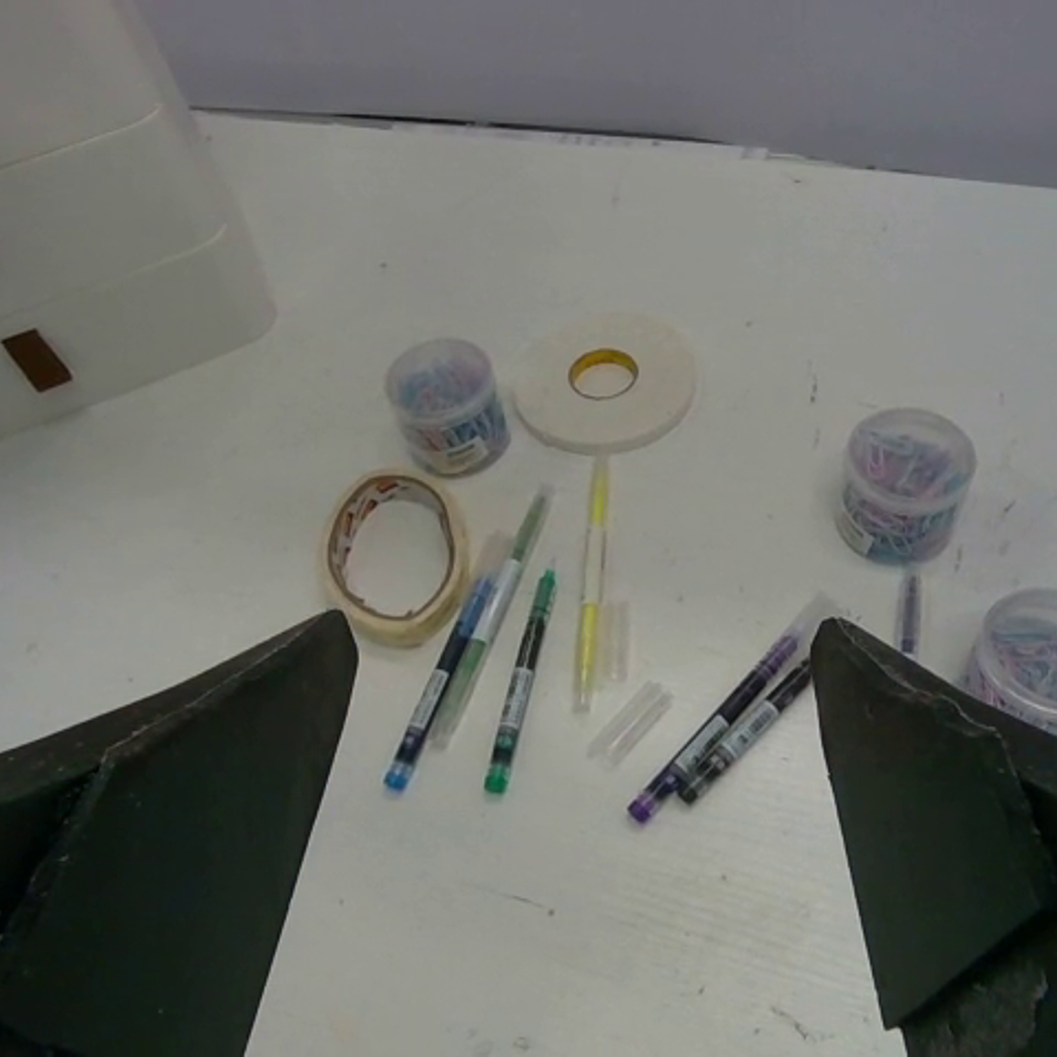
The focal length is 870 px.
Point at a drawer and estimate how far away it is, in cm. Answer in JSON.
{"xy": [51, 225], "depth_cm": 46.5}
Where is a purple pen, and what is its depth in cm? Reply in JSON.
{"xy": [677, 771], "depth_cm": 37.6}
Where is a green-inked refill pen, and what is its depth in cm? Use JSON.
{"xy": [456, 694], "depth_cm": 41.0}
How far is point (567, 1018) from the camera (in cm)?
33.2
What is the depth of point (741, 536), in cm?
45.3
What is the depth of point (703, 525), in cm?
45.9
